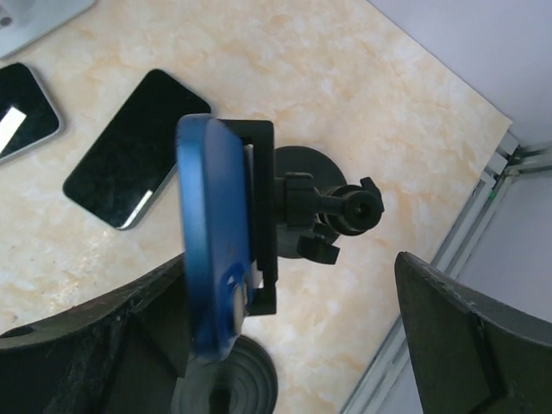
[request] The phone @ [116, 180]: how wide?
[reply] Approximately 3 inches.
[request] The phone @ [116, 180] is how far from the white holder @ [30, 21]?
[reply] approx 6 inches
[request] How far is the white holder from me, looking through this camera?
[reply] Approximately 13 inches.
